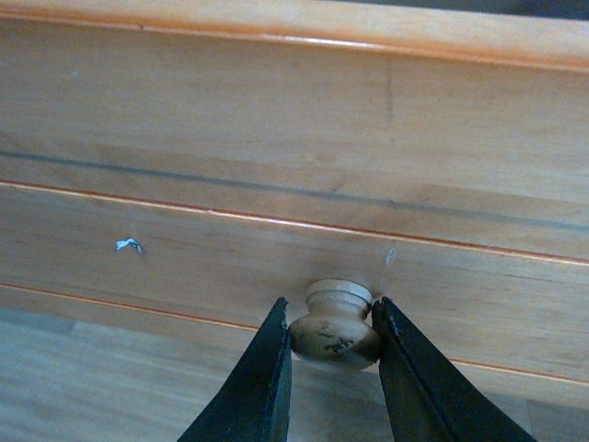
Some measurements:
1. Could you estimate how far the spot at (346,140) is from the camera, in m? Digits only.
0.061
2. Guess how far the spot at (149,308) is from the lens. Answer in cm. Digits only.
13.3
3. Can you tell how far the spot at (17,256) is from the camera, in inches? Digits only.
4.3
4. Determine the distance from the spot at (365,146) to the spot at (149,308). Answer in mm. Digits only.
107
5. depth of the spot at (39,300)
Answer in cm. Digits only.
14.8
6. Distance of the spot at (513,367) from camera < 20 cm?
yep
